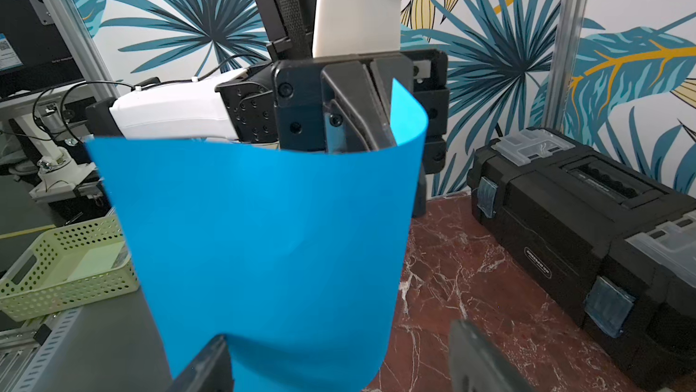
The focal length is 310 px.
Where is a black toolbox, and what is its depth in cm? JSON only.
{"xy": [627, 259], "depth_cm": 41.0}
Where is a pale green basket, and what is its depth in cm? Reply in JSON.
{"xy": [66, 269], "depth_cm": 81.8}
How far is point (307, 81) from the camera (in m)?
0.162
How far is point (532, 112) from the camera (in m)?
0.813
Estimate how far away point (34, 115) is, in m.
0.717
